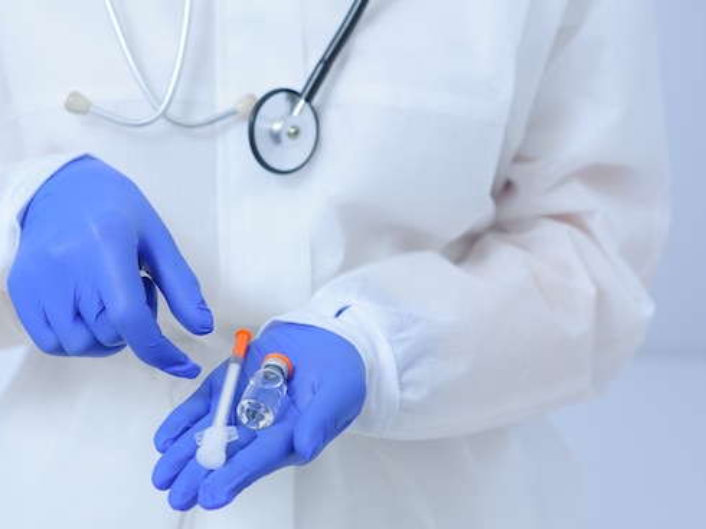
Please report the distance between the lens and the vaccine vial at x=264, y=392. Answer in a sentence.

The photo places the vaccine vial at x=264, y=392 at a depth of 100.5 cm.

Work out how far the syringe barrel is from the camera's viewpoint. Answer in a sentence.

The syringe barrel appears at a camera distance of 100.8 cm.

How far is it from the syringe barrel at x=228, y=391 over to the syringe at x=222, y=414? Answer in a sentence.

The syringe barrel at x=228, y=391 and the syringe at x=222, y=414 are 1.8 cm apart.

Compute the depth of the surface at x=568, y=62 in camera coordinates. Answer in a sentence.

The surface at x=568, y=62 appears at a camera distance of 117.2 cm.

What's the 3D distance the surface at x=286, y=333 to the stethoscope chest piece at x=283, y=131? Answer in a sentence.

A string stretched from the surface at x=286, y=333 to the stethoscope chest piece at x=283, y=131 would measure 13.1 cm.

Estimate the distance between the camera and the surface at x=435, y=339. Answer in a sentence.

Measured from the camera, the surface at x=435, y=339 is 107.4 cm away.

